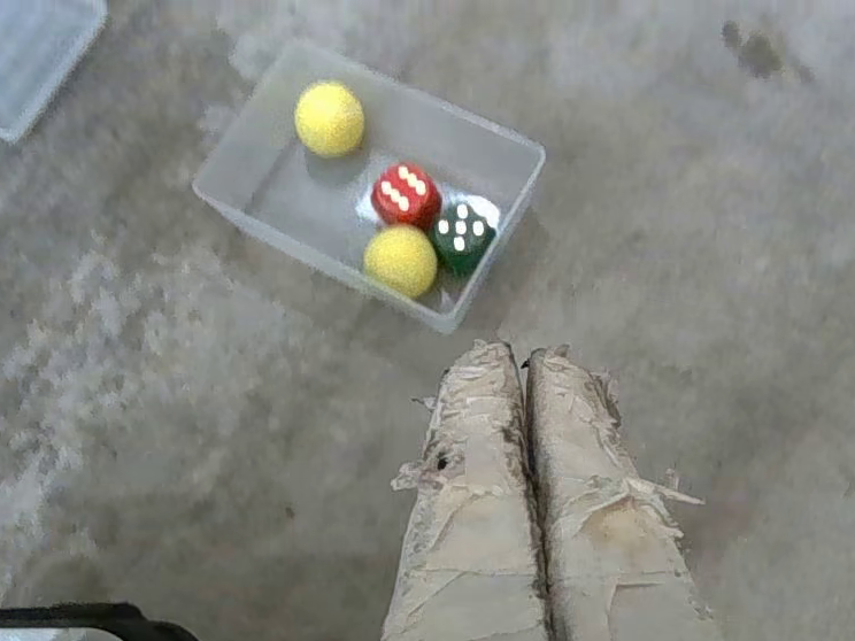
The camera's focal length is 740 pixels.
If a cloth were dragged sideways across the view toward the left, which would be the final one it met, the dark green die at (461, 236) or the tennis ball?
the tennis ball
If the picture were mirrored vertically, on which side of the tennis ball would the dark green die at (461, 236) show up, left or right?
right
Sorting the dark green die at (461, 236) and the tennis ball by pixel row counted from the top, smallest first, which ends up first in the list: the dark green die at (461, 236) or the tennis ball?
the tennis ball
